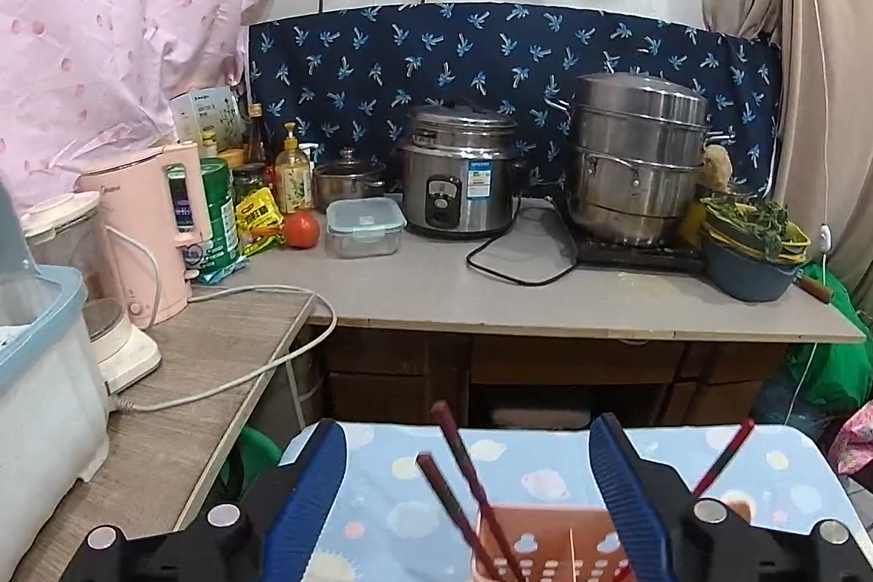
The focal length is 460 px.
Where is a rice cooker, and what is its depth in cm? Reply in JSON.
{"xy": [460, 177], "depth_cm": 87.2}
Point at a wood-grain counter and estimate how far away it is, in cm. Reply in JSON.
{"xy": [167, 436], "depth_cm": 38.6}
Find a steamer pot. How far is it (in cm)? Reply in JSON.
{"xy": [638, 158], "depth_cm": 76.4}
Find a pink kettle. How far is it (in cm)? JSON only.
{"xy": [156, 221], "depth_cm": 53.4}
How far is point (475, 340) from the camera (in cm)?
79.9
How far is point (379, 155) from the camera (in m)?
1.180
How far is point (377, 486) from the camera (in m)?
0.444
